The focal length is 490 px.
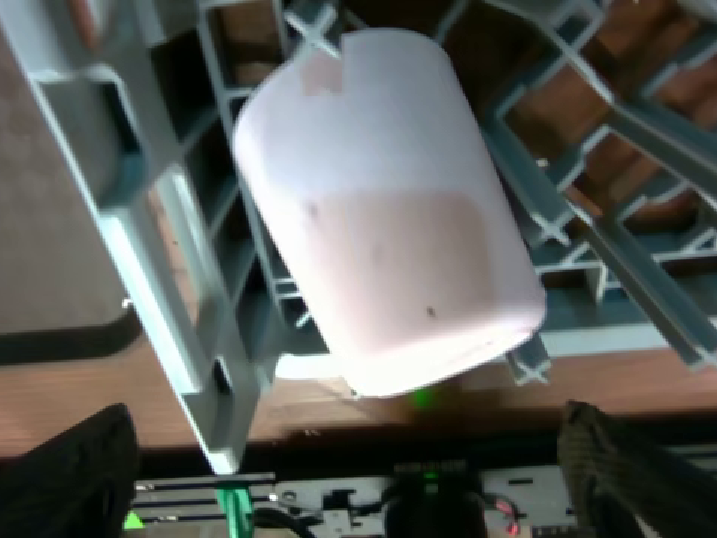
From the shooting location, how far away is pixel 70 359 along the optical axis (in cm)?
25.6

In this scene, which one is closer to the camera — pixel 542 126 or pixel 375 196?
pixel 375 196

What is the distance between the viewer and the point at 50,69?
0.307 ft

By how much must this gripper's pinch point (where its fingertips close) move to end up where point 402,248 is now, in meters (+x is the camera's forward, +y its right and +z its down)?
(0.028, 0.015, -0.039)

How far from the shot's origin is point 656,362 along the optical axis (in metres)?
0.29

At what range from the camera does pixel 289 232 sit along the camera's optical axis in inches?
5.12

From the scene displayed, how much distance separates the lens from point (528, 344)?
156 millimetres

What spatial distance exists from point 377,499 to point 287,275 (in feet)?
0.57

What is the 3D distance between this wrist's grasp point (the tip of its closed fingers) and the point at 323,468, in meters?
0.24

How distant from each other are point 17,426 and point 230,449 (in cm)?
24.0

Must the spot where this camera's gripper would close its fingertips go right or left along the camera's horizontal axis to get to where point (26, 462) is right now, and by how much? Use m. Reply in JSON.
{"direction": "left", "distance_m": 0.043}

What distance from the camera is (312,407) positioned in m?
0.31

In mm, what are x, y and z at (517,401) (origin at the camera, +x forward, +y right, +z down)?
(304, 98, 82)

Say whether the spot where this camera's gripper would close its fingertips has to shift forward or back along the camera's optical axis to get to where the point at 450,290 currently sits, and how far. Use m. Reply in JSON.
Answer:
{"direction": "forward", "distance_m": 0.027}

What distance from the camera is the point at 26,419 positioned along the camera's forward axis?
0.31 metres

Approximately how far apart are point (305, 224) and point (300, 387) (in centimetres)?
18.9

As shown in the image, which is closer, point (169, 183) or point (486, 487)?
point (169, 183)

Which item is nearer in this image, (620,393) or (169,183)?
(169,183)

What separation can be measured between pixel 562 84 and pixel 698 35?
0.04m

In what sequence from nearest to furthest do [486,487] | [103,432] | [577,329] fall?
[103,432], [577,329], [486,487]

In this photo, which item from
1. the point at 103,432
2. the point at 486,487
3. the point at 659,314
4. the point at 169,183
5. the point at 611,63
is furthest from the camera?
the point at 486,487

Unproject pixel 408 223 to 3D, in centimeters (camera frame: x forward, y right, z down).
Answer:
(12.3, 1.2, -1.1)

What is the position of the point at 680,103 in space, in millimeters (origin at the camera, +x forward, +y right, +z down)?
(200, 130, -67)

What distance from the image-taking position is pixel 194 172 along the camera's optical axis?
16.4 centimetres

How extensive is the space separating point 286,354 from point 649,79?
0.19 metres

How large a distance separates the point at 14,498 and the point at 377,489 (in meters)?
0.28

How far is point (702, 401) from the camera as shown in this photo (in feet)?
1.01
